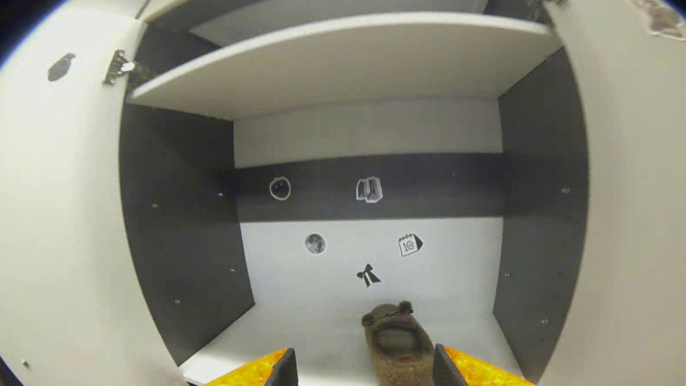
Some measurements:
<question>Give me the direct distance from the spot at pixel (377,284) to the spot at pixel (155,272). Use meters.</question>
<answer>~0.38 m</answer>
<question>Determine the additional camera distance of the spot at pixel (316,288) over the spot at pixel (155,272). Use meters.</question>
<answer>~0.20 m</answer>
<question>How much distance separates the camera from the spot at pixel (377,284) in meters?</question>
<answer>~0.48 m</answer>
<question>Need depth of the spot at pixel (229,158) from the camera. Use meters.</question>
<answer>~0.52 m</answer>
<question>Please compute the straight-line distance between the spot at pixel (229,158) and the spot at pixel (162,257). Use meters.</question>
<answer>~0.26 m</answer>
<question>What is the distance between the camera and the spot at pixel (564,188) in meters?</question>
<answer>~0.21 m</answer>
